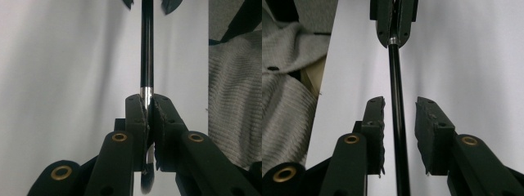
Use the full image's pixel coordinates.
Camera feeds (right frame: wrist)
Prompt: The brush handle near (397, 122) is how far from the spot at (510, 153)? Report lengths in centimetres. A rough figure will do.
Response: 14

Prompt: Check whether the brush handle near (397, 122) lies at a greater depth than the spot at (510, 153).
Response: no

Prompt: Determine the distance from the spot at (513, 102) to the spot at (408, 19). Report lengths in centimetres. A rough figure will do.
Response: 15

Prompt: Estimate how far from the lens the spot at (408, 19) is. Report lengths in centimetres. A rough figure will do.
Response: 11

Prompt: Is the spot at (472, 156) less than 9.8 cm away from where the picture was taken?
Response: yes

